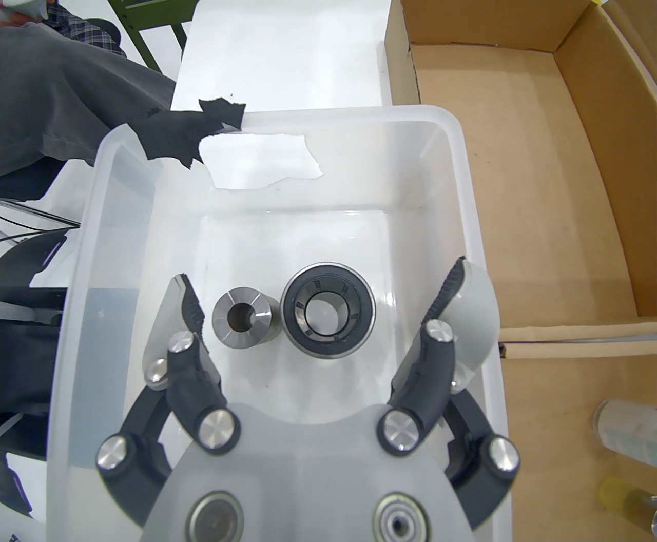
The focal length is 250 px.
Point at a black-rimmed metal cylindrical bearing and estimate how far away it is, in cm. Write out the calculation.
Location: (336, 285)
Edge pixels: (327, 263), (327, 358)
Apparent span = 358 - 263 = 95 px
Real span: about 5.0 cm
Distance = focal length * real span / apparent span = 250 * 5.0 / 95 = 13.2 cm
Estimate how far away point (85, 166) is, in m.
0.893
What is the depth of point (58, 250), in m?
0.473
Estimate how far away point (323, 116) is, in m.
0.127
